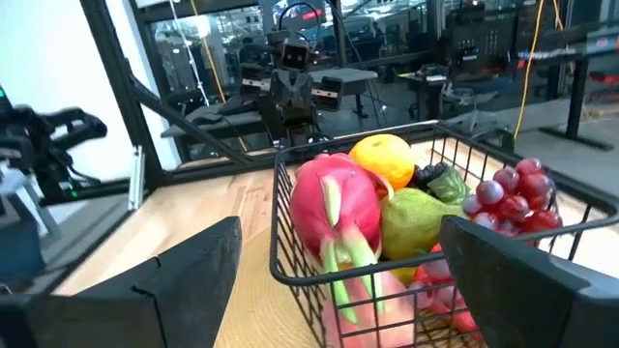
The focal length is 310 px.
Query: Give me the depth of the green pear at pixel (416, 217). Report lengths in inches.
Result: ~11.5 inches.
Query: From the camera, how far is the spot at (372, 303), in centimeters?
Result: ~20.3 centimeters.
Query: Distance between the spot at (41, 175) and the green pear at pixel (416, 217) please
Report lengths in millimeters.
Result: ~860 millimeters.
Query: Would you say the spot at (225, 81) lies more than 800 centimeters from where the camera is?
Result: No.
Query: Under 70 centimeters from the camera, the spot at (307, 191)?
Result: Yes.
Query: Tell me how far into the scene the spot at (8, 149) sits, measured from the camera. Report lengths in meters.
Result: ~0.622 meters.
